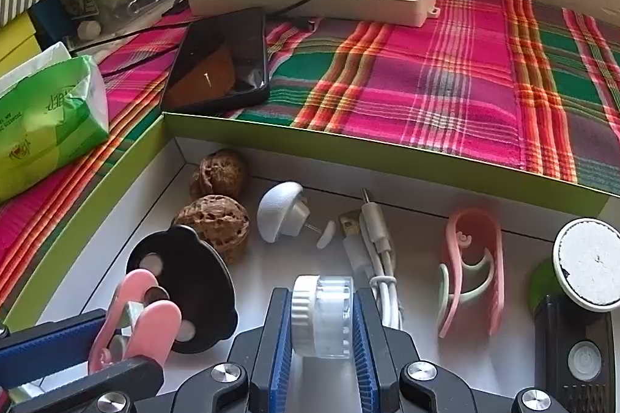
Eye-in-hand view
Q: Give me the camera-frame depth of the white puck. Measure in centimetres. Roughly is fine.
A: approx. 10 centimeters
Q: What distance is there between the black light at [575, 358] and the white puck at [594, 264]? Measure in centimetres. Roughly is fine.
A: approx. 3 centimeters
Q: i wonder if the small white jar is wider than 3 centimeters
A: no
